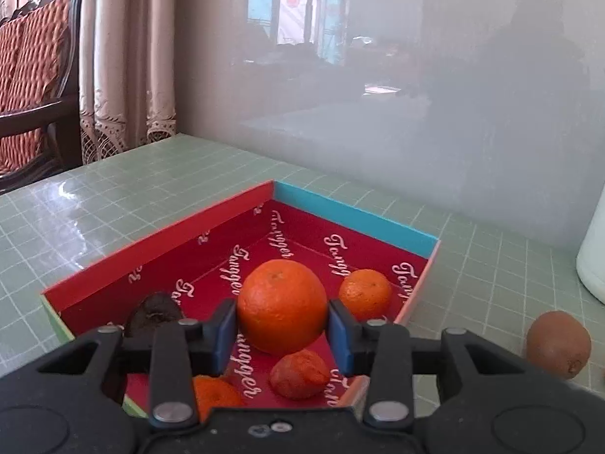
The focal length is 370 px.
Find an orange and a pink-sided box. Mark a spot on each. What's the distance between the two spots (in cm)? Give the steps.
Orange: pixel (281, 304), depth ≈ 11.5 cm
Pink-sided box: pixel (198, 260), depth ≈ 28.7 cm
Gap in the image plane ≈ 6.7 cm
Depth gap = 28.7 − 11.5 = 17.2 cm
Distance = √(gap in the image plane² + depth gap²) = √(6.7² + 17.2²) = 18.5 cm
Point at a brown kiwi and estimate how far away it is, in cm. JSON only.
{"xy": [557, 340], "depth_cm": 19.3}
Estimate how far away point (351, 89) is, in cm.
49.8
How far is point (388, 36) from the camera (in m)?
0.437
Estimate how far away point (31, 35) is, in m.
0.794
